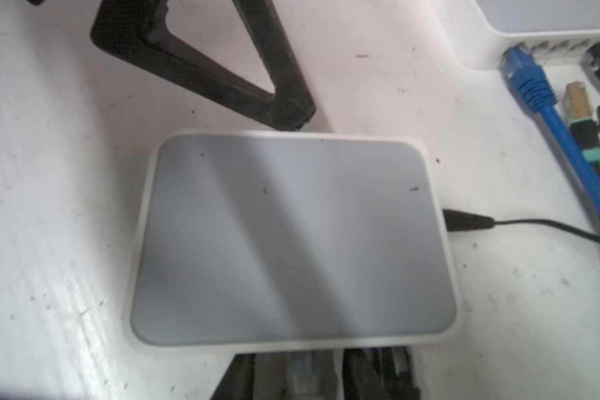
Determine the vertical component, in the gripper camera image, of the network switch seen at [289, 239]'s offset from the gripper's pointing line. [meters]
up 0.031m

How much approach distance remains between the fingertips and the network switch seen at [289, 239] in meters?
about 0.016m

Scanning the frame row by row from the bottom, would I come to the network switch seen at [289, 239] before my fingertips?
no

